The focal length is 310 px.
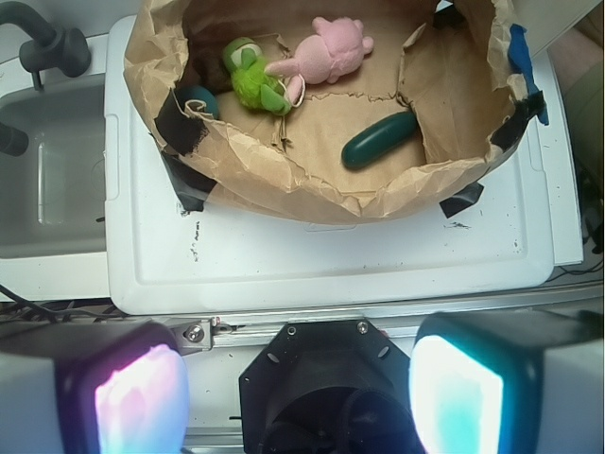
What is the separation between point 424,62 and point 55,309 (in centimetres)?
42.2

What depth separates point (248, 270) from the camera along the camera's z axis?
0.276m

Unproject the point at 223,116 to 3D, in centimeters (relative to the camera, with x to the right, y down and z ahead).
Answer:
(-5.9, -10.5, 28.3)

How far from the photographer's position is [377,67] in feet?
0.927

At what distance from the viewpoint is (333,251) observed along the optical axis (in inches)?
10.79

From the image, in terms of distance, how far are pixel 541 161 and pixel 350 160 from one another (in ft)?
0.602

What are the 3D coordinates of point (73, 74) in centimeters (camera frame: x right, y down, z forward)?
(-22.3, -16.4, 30.4)

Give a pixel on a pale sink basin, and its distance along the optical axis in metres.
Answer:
[51, 179], 0.323 metres

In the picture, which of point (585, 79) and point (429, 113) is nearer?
point (429, 113)

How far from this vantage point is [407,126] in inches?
10.22

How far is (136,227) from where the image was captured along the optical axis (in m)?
0.283

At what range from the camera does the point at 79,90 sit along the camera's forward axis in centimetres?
31.1

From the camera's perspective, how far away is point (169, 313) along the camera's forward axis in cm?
27.6

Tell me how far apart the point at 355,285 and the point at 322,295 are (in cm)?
3.0

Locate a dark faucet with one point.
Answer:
(43, 43)

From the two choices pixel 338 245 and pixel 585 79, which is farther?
pixel 585 79

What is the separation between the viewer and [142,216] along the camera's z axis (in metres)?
0.283

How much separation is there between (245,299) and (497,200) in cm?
24.3
